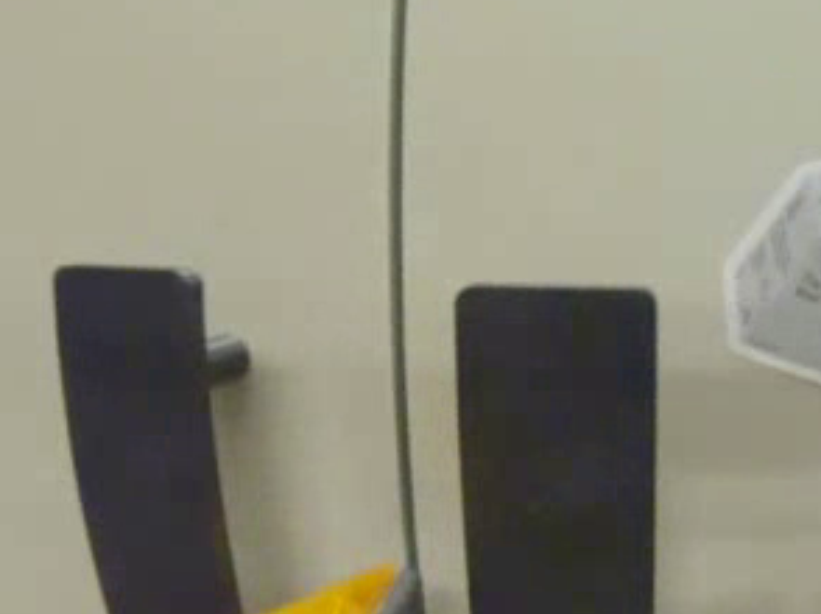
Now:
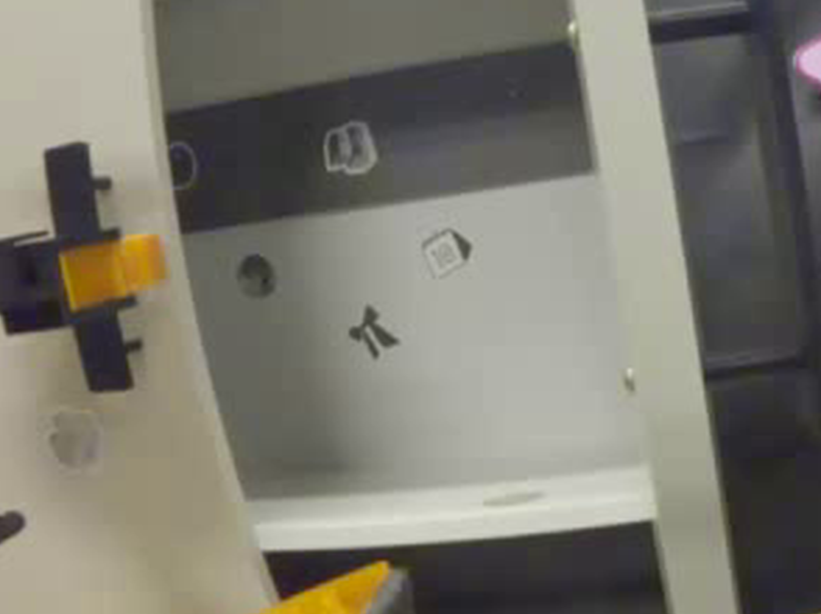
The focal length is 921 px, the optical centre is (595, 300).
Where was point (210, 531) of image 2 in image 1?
out of view
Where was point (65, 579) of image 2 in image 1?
out of view
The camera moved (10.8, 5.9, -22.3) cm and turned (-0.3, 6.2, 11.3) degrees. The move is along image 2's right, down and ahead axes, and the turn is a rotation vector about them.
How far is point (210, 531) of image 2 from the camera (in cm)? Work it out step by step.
Match in image 1: out of view, so can't triangulate
Depth by eye ≈ 44.3 cm
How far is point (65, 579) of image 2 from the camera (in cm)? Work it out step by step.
Match in image 1: out of view, so can't triangulate
Depth by eye ≈ 44.5 cm
